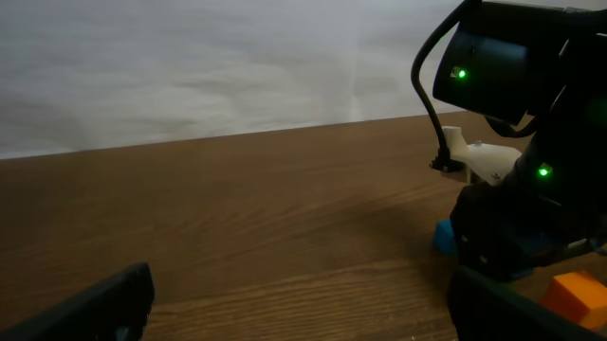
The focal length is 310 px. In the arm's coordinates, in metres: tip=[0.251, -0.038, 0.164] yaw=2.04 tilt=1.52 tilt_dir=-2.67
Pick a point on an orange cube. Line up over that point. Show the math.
Orange cube: pixel (574, 297)
Spot straight below the gripper: below the picture
Offset right in the picture ≈ 0.188 m
Offset up in the picture ≈ 0.091 m
Picture right, in the arm's axes = (cos(yaw), sin(yaw)) = (cos(2.04), sin(2.04)) = (-0.452, 0.892)
Picture up, in the arm's axes = (-sin(yaw), cos(yaw)) = (-0.892, -0.452)
Move = offset right * picture right + offset up * picture up = 0.188 * (-0.452, 0.892) + 0.091 * (-0.892, -0.452) = (-0.166, 0.127) m
Goal = tip + move = (0.251, -0.038) + (-0.166, 0.127) = (0.085, 0.089) m
Length of the move = sqrt((-0.166)^2 + 0.127^2) = 0.209 m
Already lined up (within 0.02 m)? 0.209 >= 0.02, so no
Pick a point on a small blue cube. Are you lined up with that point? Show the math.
Small blue cube: pixel (446, 244)
Spot straight below the gripper: below the picture
Offset right in the picture ≈ 0.146 m
Offset up in the picture ≈ 0.194 m
Picture right, in the arm's axes = (cos(yaw), sin(yaw)) = (cos(2.04), sin(2.04)) = (-0.452, 0.892)
Picture up, in the arm's axes = (-sin(yaw), cos(yaw)) = (-0.892, -0.452)
Move = offset right * picture right + offset up * picture up = 0.146 * (-0.452, 0.892) + 0.194 * (-0.892, -0.452) = (-0.239, 0.043) m
Goal = tip + move = (0.251, -0.038) + (-0.239, 0.043) = (0.012, 0.005) m
Length of the move = sqrt((-0.239)^2 + 0.043^2) = 0.243 m
Lined up (within 0.02 m)? 0.243 >= 0.02, so no
